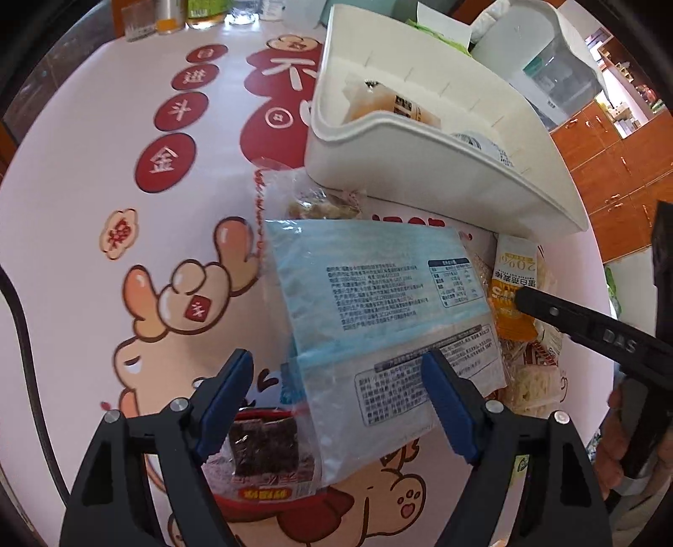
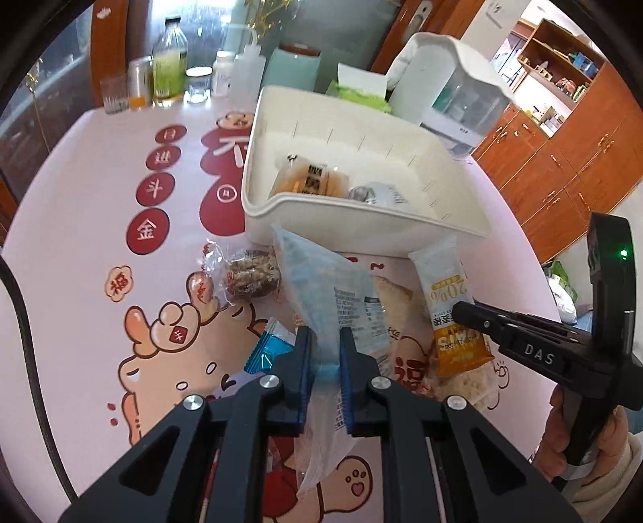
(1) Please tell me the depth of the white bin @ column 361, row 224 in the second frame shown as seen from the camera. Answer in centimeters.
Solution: Approximately 22.9 cm
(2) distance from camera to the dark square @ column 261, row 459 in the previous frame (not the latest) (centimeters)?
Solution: Approximately 11.4 cm
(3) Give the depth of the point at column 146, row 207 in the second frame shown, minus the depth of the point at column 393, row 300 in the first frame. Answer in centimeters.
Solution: 11.0 cm
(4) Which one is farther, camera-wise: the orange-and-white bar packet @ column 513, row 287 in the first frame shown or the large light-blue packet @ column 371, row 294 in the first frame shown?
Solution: The orange-and-white bar packet
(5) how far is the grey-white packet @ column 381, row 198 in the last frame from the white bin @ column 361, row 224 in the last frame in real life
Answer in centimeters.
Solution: Approximately 4.9 cm
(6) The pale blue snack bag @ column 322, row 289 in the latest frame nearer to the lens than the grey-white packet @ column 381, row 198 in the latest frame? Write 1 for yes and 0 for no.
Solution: 1
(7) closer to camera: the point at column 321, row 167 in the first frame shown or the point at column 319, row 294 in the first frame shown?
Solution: The point at column 319, row 294 in the first frame shown
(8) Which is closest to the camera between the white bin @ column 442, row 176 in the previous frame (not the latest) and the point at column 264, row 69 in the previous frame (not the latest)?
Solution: The white bin @ column 442, row 176 in the previous frame (not the latest)
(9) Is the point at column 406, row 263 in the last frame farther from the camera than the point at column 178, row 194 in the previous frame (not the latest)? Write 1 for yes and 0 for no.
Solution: 1
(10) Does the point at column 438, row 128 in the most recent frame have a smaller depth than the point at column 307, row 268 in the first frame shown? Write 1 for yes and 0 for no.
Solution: 0
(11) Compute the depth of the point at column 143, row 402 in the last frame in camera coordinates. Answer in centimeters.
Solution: Approximately 14.9 cm
